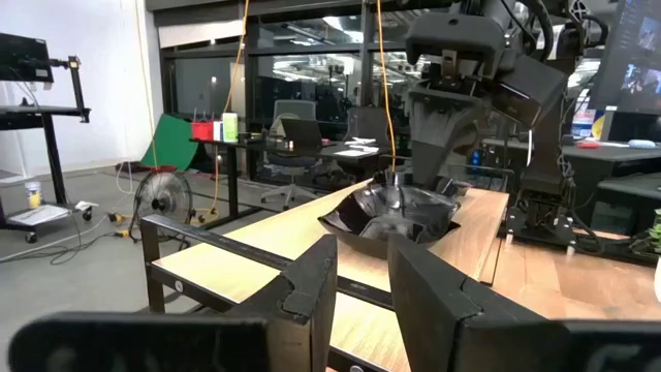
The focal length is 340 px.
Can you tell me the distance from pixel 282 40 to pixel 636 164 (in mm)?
3917

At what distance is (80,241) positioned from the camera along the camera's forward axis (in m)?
2.58

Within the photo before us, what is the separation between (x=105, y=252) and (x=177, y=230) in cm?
244.3

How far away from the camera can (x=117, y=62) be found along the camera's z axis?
4.00 metres

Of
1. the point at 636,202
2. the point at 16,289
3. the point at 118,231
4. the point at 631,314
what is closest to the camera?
the point at 631,314

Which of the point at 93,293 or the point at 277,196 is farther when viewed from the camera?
the point at 277,196

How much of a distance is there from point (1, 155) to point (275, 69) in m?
2.98

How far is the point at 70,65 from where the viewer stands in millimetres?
2643

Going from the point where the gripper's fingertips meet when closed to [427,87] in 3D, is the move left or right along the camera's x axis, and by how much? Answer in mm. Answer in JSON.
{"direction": "right", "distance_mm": 71}

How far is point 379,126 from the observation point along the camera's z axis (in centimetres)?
312.5

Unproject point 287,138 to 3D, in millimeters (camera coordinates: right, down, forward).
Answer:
(-341, -377, 2500)

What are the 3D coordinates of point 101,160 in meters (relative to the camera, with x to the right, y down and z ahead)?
(-2.774, -0.345, 3.968)

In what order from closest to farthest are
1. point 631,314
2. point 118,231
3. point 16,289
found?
point 631,314 → point 16,289 → point 118,231

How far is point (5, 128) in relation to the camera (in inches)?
101.13

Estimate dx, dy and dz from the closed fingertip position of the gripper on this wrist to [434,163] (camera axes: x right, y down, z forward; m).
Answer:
(0.076, -0.041, 0.177)

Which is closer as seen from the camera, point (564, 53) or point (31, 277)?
point (564, 53)

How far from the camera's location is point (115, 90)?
401.3cm

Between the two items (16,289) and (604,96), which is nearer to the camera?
(604,96)

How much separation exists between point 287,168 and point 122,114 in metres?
2.71

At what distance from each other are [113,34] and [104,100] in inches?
31.10

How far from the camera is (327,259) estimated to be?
0.08 meters

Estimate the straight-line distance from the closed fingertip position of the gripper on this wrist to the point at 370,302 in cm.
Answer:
26.1

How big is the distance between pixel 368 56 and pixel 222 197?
2154mm

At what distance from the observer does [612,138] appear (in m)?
1.19

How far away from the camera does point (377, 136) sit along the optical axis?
308.4 centimetres

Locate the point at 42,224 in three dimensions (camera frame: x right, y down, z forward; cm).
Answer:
(-249.5, 30.3, 284.1)

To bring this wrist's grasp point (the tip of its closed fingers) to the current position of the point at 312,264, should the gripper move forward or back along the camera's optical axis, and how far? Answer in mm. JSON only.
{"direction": "back", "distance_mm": 29}
